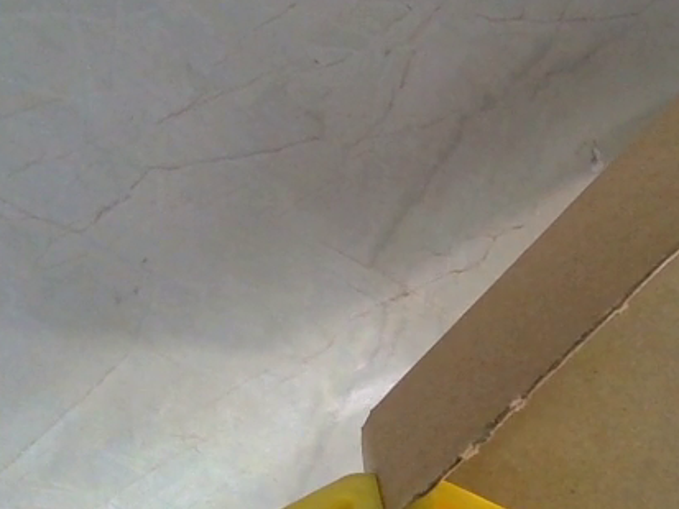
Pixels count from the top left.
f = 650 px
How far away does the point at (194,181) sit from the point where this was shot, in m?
Roughly 0.232 m.
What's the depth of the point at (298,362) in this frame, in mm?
Roughly 251 mm.
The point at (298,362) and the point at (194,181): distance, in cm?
Roughly 7.8 cm.
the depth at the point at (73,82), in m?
Roughly 0.223 m.
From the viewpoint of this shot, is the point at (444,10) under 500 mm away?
Yep.
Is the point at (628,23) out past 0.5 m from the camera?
Nope.
